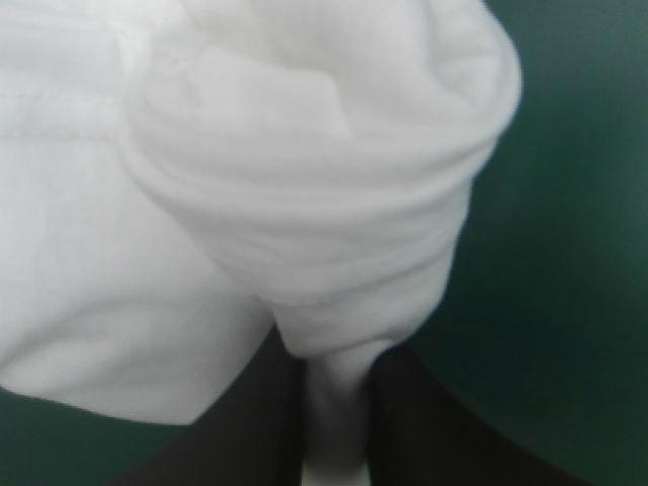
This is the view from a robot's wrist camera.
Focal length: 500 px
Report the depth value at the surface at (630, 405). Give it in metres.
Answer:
It's roughly 0.100 metres from the lens.
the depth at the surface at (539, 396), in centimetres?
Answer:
Looks like 10.7 centimetres.
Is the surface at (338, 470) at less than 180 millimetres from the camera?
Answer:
Yes
